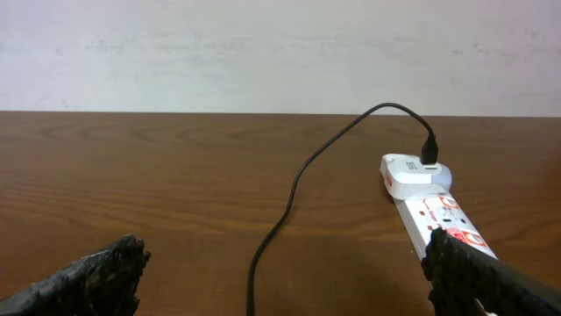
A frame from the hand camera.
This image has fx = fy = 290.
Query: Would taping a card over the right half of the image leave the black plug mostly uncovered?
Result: No.
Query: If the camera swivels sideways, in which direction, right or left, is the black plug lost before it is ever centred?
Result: Left.
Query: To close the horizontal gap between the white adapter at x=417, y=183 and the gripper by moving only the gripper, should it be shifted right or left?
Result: Right.
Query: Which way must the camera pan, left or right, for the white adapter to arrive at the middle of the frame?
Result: Right.
